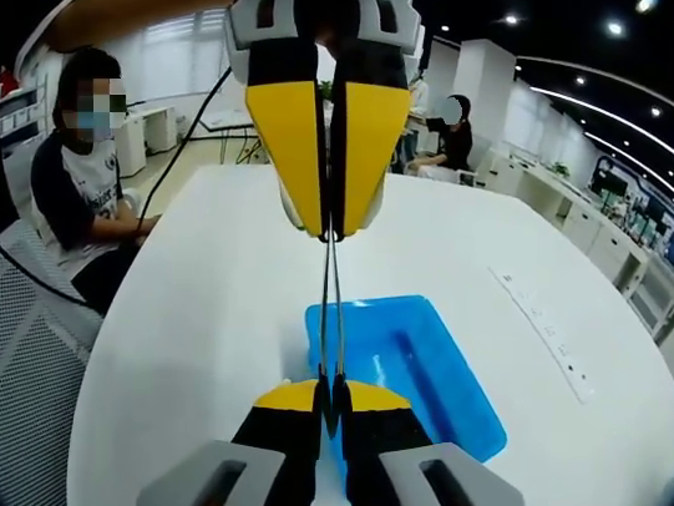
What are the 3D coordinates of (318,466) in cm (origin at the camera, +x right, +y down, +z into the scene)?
(-1.4, 15.9, 14.9)

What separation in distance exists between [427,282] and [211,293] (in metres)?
0.284

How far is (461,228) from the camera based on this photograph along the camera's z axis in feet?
1.732

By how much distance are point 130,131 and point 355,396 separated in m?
3.588

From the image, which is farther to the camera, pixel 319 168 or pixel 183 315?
pixel 183 315

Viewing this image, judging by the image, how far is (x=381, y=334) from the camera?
26.0cm

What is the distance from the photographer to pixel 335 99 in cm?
7.1

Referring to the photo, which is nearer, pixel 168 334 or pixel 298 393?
pixel 298 393

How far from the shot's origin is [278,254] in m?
0.357

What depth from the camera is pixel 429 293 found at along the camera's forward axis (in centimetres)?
33.6

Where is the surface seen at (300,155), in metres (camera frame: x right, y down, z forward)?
(-0.010, -0.027, 0.069)

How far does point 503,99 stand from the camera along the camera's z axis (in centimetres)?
319.1

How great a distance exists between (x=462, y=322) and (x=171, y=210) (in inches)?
20.20

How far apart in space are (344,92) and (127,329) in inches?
11.62

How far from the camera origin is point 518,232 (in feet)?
1.947

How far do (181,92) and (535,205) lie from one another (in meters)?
5.409

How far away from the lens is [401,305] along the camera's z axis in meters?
0.245

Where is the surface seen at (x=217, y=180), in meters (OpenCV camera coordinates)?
(-0.278, -0.173, 0.556)

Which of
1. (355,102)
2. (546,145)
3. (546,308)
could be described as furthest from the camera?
(546,145)

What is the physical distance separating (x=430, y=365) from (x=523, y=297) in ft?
0.872

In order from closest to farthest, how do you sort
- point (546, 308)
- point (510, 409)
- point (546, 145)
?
1. point (510, 409)
2. point (546, 308)
3. point (546, 145)

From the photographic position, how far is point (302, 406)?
79 mm

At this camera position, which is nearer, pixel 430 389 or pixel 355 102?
pixel 355 102
